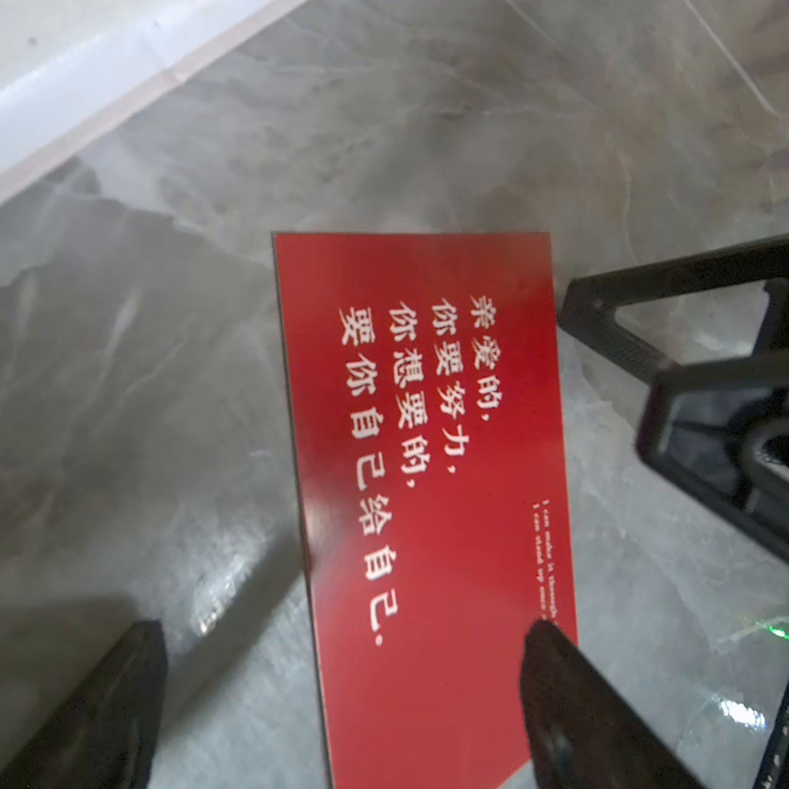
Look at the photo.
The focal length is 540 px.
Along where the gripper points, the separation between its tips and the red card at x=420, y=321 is 6.4 centimeters.
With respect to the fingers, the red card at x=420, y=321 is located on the right.
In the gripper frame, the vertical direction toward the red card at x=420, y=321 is up.
